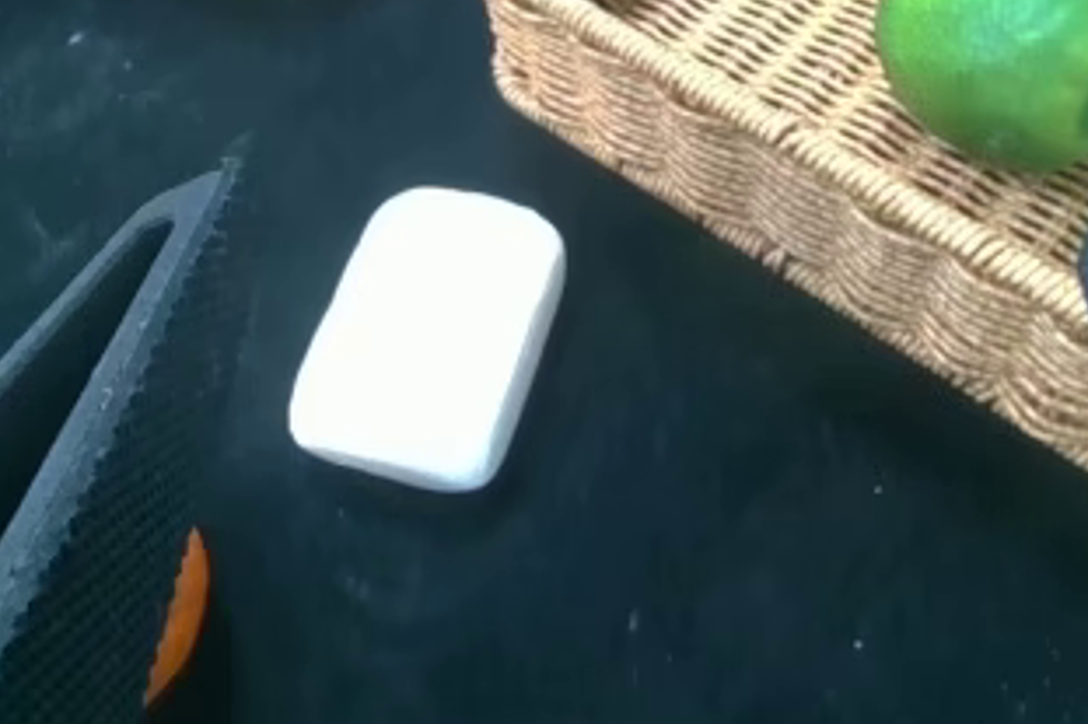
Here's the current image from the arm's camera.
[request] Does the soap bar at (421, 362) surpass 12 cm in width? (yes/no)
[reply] No
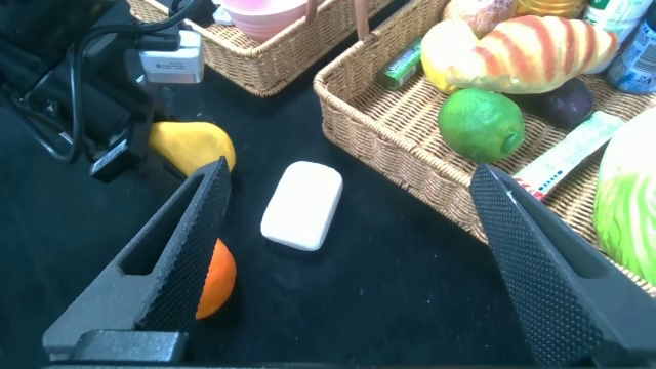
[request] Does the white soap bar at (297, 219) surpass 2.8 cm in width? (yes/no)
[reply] Yes
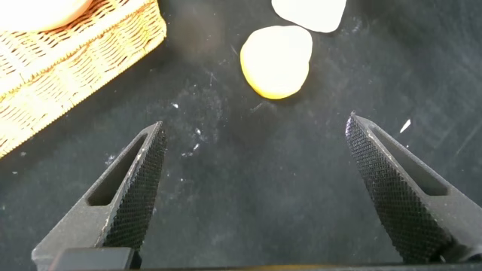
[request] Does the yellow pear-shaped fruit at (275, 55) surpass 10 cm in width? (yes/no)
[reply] No
